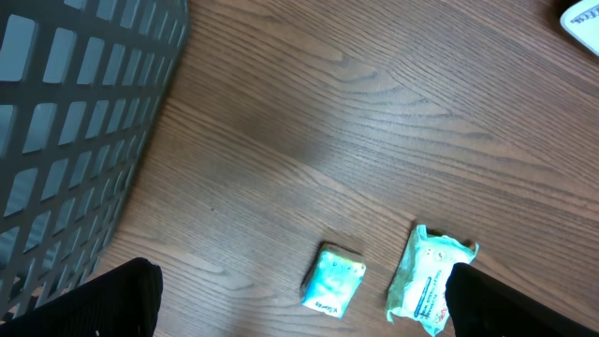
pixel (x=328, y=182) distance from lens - 34.3 cm
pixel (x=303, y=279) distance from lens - 37.0 cm
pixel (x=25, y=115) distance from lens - 13.4 cm
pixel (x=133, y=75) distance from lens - 21.1 cm
